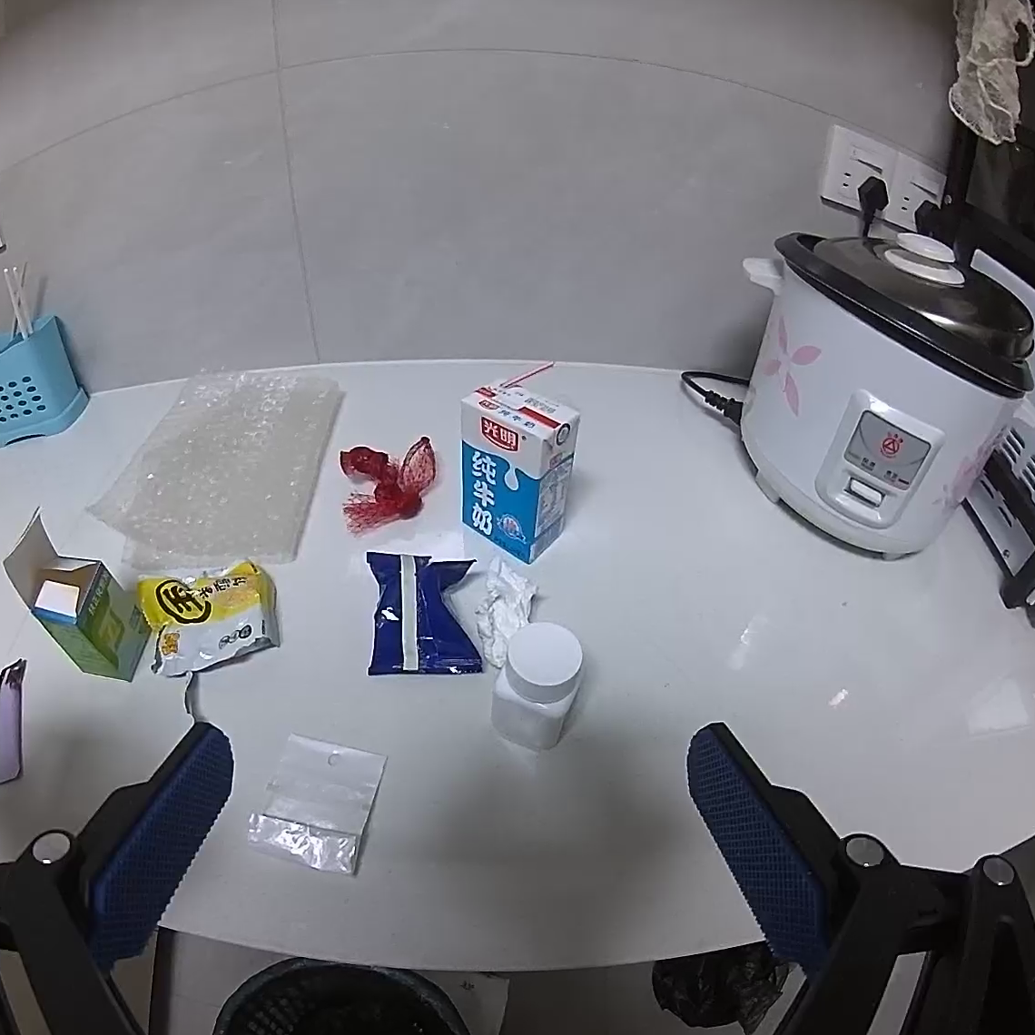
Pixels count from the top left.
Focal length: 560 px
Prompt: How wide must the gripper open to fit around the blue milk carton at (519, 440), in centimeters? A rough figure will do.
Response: 7 centimeters.

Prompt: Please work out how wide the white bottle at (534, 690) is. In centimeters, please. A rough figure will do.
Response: 4 centimeters.

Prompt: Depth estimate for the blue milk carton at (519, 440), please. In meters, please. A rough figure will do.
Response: 0.32 meters.

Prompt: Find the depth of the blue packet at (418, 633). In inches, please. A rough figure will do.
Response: 13 inches.

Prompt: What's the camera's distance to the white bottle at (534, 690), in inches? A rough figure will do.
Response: 10 inches.

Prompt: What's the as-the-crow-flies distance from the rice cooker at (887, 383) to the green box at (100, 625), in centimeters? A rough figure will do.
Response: 53 centimeters.

